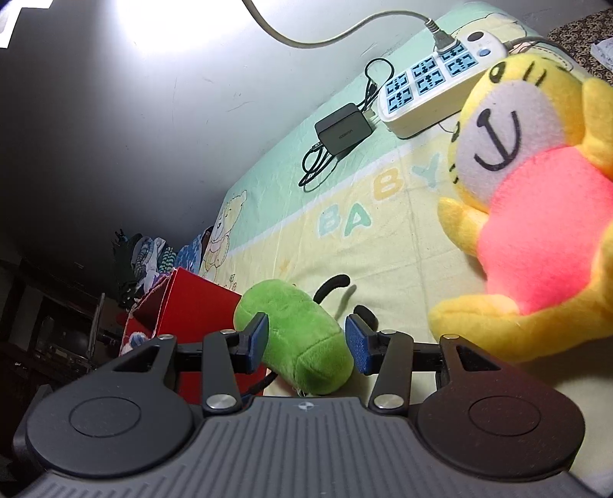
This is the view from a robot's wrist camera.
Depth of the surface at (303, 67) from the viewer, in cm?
It's 46.1 cm away.
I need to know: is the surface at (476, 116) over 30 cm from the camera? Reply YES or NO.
NO.
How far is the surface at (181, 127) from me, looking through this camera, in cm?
Around 59.8 cm.
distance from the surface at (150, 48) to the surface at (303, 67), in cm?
It comes to 32.7 cm.
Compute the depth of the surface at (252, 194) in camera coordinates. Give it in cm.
It's 58.2 cm away.
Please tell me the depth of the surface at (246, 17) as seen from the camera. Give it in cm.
37.3 cm or so.
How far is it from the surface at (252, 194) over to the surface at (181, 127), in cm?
It's about 26.0 cm.
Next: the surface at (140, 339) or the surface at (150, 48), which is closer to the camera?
The surface at (140, 339), it seems.
